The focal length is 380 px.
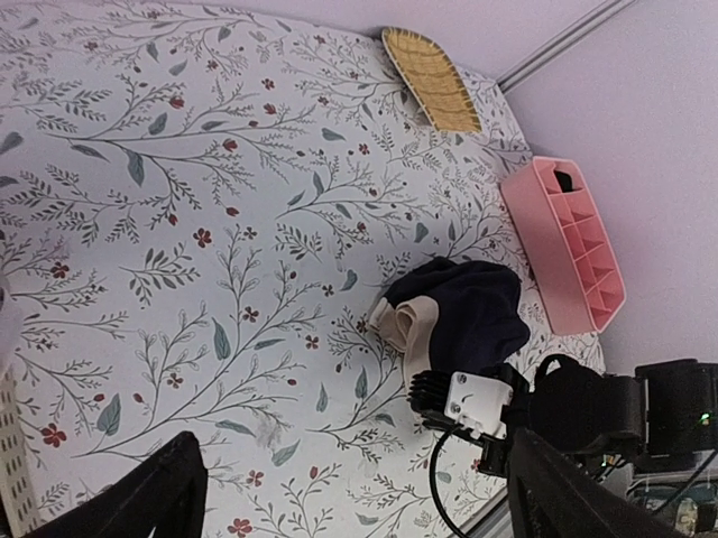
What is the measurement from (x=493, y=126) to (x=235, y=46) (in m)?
0.508

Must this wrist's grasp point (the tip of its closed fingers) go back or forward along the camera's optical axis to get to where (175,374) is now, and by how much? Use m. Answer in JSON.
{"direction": "forward", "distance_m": 0.174}

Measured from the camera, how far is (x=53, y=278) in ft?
0.763

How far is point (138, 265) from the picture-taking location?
27.7 centimetres

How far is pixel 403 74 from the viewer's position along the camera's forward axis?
51.1cm

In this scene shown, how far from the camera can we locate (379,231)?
1.410 feet

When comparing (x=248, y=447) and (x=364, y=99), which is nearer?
(x=248, y=447)

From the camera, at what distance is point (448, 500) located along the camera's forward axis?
0.366 m

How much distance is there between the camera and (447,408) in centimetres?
26.6

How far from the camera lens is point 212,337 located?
294 millimetres

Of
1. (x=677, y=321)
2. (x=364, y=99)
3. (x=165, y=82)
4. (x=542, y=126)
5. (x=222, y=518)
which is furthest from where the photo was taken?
(x=542, y=126)

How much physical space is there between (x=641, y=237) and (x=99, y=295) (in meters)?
0.876

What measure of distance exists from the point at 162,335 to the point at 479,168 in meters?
0.531

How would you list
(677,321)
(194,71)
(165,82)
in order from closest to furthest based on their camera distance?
(165,82) < (194,71) < (677,321)

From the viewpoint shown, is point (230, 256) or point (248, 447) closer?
point (248, 447)

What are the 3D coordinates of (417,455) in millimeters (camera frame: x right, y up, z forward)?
(65, -202, 365)

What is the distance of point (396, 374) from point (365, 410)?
0.175 ft

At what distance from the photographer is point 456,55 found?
68.0cm

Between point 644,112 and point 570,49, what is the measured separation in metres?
0.222

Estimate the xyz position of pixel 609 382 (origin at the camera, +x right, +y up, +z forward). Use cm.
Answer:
(15.6, -7.3, 19.2)

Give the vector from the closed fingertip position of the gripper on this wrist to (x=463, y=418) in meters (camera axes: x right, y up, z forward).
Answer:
(0.083, -0.068, 0.178)

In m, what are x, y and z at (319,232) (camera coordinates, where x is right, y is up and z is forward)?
(-0.037, 0.031, 0.385)

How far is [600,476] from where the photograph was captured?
1.830 ft

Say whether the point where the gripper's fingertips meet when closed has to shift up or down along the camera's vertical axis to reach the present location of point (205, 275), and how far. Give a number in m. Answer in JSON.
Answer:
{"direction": "up", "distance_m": 0.042}

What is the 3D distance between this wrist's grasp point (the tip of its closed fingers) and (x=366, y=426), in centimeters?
27.1

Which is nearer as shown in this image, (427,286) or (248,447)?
(248,447)

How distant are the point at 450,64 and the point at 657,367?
1.933 feet
